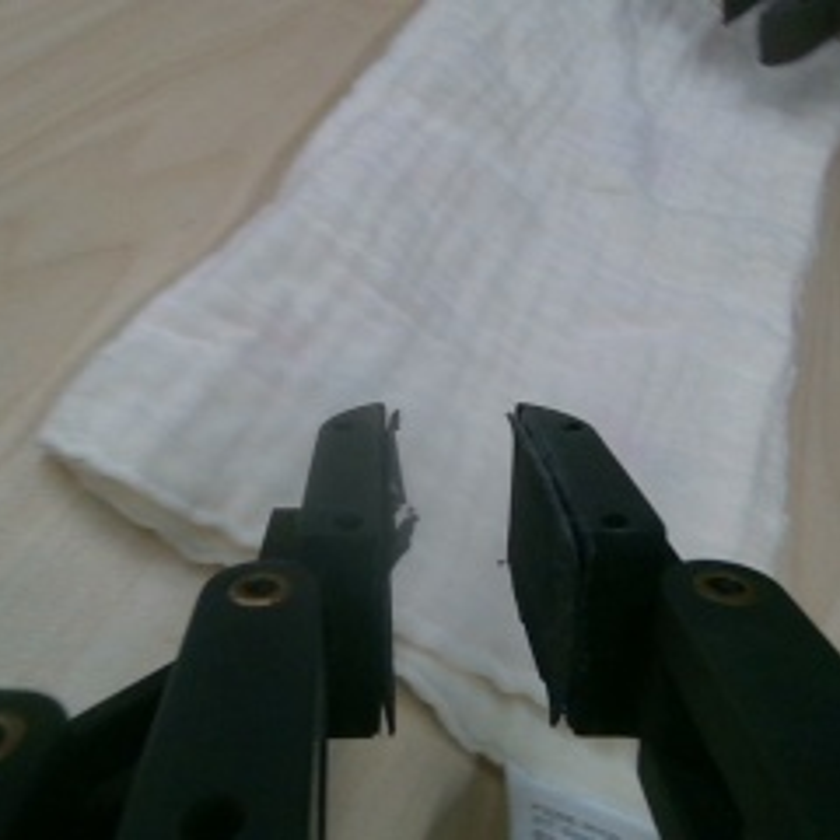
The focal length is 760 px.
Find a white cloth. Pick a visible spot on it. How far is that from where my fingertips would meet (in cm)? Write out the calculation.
Where the fingertips would meet: pixel (447, 463), depth ≈ 11.2 cm
White cloth: pixel (530, 239), depth ≈ 19.5 cm
Ahead = object depth − fingertip depth = 19.5 − 11.2 = 8.3 cm
Right of the fingertips ≈ 2.9 cm
Down from the fingertips ≈ -5.3 cm
Distance = √(ahead² + right² + down²) = √(8.3² + 2.9² + (-5.3)²) = 10.3 cm
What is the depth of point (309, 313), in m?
0.164
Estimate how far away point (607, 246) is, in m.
0.203
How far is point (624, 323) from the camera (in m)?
0.190
